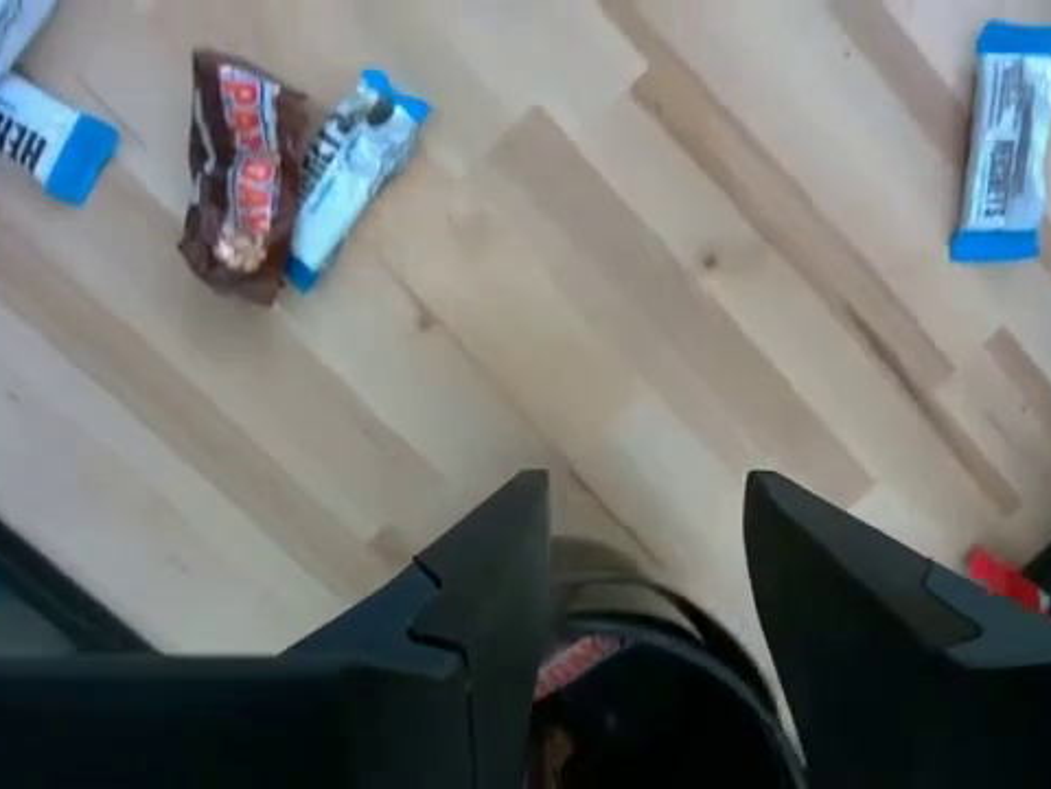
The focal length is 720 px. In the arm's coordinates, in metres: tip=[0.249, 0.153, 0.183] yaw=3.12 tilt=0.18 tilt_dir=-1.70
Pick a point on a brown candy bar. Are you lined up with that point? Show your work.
Brown candy bar: pixel (248, 130)
Spot straight below the gripper: (615, 348)
Offset right in the image ≈ -0.132 m
Offset up in the image ≈ 0.082 m
Image right, in the arm's axes = (cos(yaw), sin(yaw)) = (cos(3.12), sin(3.12)) = (-1.000, 0.022)
Image up, in the arm's axes = (-sin(yaw), cos(yaw)) = (-0.022, -1.000)
Move = offset right × image right + offset up × image up = -0.132 × (-1.000, 0.022) + 0.082 × (-0.022, -1.000) = (0.130, -0.085) m
Target = tip + move = (0.249, 0.153) + (0.130, -0.085) = (0.379, 0.068) m
Distance to move = √(0.130² + (-0.085)²) = 0.155 m
Lined up (within 0.02 m)? 0.155 ≥ 0.02, so no
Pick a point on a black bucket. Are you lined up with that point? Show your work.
Black bucket: pixel (657, 715)
Spot straight below the gripper: (615, 348)
Offset right in the image ≈ 0.018 m
Offset up in the image ≈ -0.158 m
Image right, in the arm's axes = (cos(yaw), sin(yaw)) = (cos(3.12), sin(3.12)) = (-1.000, 0.022)
Image up, in the arm's axes = (-sin(yaw), cos(yaw)) = (-0.022, -1.000)
Move = offset right × image right + offset up × image up = 0.018 × (-1.000, 0.022) + (-0.158) × (-0.022, -1.000) = (-0.015, 0.158) m
Target = tip + move = (0.249, 0.153) + (-0.015, 0.158) = (0.234, 0.311) m
Distance to move = √((-0.015)² + 0.158²) = 0.159 m
Lined up (within 0.02 m)? 0.159 ≥ 0.02, so no
